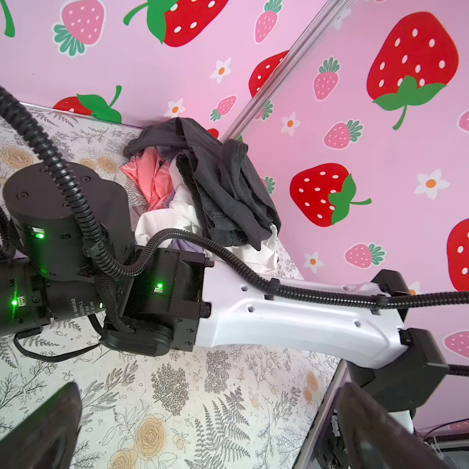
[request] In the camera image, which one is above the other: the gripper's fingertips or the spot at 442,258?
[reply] the spot at 442,258
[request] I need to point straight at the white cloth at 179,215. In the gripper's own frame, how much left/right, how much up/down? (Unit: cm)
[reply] left: 5.1, then down: 7.3
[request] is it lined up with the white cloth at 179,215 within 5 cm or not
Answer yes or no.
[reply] no
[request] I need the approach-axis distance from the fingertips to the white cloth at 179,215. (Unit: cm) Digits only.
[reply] 36.4
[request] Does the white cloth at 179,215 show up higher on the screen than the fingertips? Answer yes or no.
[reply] yes
